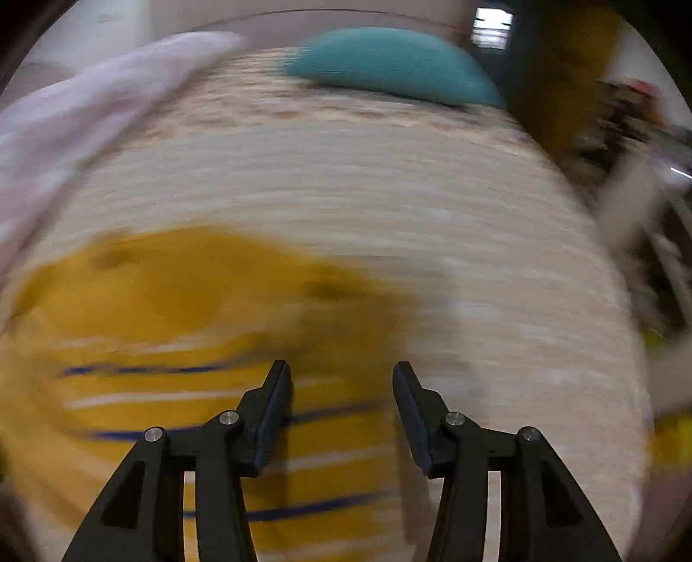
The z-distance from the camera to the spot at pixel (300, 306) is 14 centimeters.
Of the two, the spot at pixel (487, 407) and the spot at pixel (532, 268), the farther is the spot at pixel (532, 268).
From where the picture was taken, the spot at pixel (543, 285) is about 18 centimeters away.
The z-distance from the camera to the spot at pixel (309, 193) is 21 centimeters.
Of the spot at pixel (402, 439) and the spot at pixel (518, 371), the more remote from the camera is the spot at pixel (518, 371).
